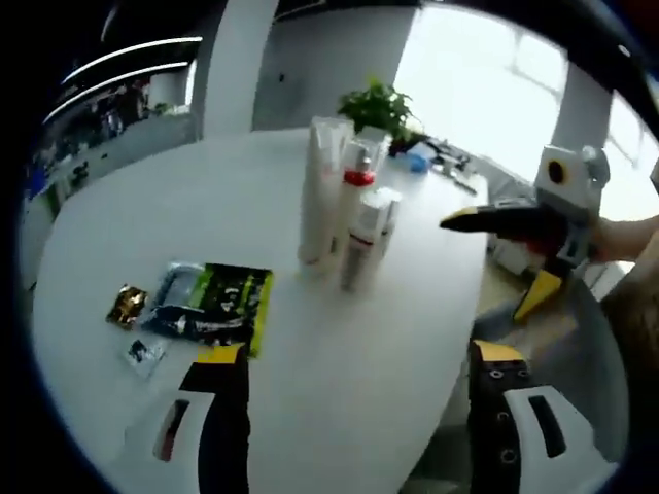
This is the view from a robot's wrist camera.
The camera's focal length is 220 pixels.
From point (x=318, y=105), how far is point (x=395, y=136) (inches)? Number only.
79.8
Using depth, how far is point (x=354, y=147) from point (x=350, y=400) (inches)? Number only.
9.8
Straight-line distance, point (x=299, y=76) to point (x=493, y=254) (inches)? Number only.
123.3
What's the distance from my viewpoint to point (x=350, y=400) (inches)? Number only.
6.5
